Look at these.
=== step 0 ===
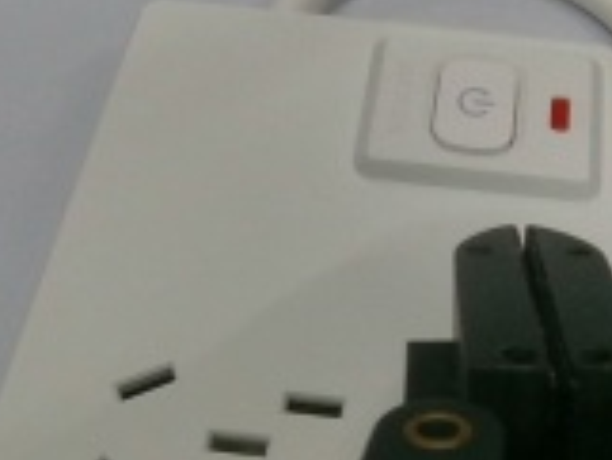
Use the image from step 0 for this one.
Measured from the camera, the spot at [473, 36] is 141 millimetres away.
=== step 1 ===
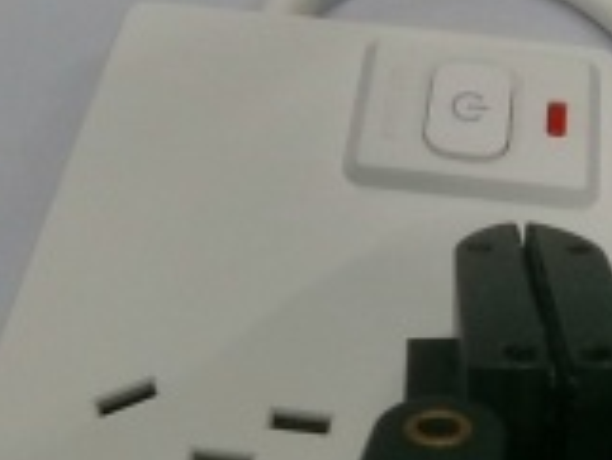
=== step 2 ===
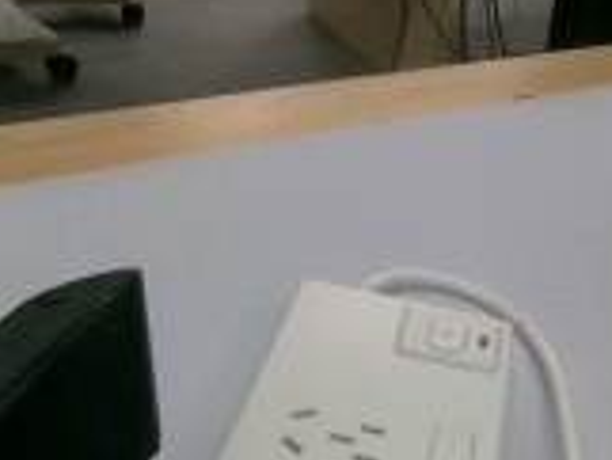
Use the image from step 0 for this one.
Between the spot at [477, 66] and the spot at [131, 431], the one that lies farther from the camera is the spot at [477, 66].
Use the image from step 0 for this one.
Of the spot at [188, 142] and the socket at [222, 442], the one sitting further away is the spot at [188, 142].
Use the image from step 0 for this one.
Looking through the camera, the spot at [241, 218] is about 128 millimetres away.
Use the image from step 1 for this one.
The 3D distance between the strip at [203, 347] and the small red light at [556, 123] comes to 63 millimetres.
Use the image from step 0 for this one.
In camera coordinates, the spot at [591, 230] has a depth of 122 millimetres.
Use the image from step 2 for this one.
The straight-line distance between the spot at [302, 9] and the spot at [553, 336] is 2057 millimetres.
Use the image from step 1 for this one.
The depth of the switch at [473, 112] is 128 millimetres.
